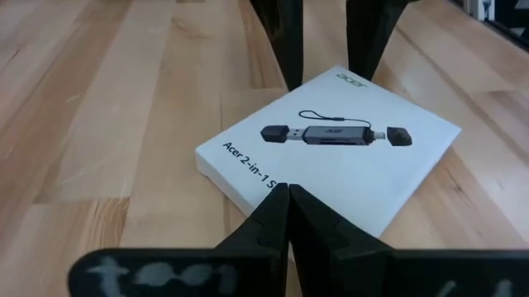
Measured from the fingertips, the white box at [364, 178] is 4 cm away.
